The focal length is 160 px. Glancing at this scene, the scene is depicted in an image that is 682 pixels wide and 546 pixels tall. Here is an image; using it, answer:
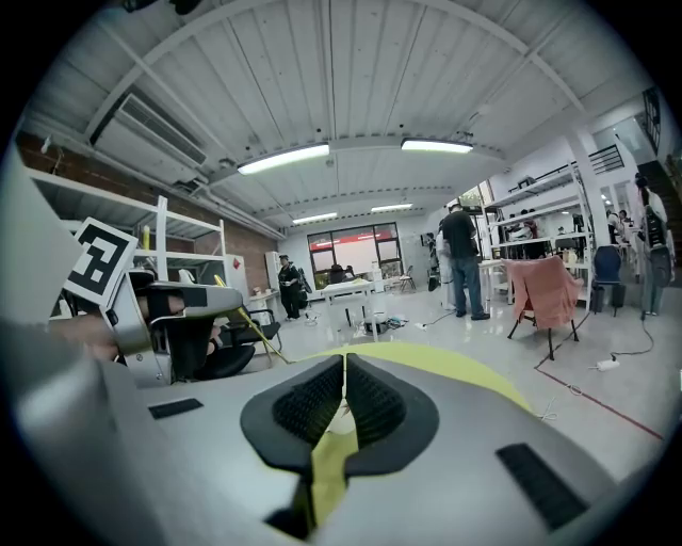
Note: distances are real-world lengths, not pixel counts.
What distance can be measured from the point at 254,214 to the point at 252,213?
68mm

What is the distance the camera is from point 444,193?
4.376m

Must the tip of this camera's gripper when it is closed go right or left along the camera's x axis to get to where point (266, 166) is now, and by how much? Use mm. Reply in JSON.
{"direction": "left", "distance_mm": 1128}

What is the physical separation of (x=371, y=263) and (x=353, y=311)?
2.023 m

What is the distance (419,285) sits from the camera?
502.4 centimetres

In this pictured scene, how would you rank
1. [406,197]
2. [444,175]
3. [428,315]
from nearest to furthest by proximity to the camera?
[428,315] → [444,175] → [406,197]

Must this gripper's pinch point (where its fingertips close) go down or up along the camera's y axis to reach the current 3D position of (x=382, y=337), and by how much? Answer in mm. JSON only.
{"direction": "down", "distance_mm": 881}

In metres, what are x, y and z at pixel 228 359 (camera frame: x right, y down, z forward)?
(-0.995, 0.738, 1.104)

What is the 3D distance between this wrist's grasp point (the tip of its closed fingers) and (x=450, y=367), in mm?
457

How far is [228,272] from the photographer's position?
7.448 ft

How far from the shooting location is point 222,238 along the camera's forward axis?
2122mm

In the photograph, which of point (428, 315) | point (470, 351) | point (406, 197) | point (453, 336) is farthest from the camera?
point (406, 197)

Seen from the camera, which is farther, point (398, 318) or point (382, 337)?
point (398, 318)

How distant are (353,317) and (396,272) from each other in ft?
8.286

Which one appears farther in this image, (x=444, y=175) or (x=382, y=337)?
(x=444, y=175)

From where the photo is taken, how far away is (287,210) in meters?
4.279

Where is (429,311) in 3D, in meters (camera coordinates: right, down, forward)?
(1.611, 0.735, 2.832)

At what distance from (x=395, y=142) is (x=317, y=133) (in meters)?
1.283

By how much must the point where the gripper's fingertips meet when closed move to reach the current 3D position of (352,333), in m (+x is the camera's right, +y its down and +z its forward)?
(0.125, 0.973, 2.562)

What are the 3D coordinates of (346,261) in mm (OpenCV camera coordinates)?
(51, -375, 5225)

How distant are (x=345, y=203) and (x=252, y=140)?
9.579 ft

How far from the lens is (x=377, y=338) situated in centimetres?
204.5

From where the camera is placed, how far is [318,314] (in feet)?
14.167

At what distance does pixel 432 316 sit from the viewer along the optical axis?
259.4cm

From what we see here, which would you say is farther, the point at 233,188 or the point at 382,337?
the point at 233,188

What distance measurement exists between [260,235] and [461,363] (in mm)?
5508

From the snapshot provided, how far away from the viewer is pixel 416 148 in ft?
6.624
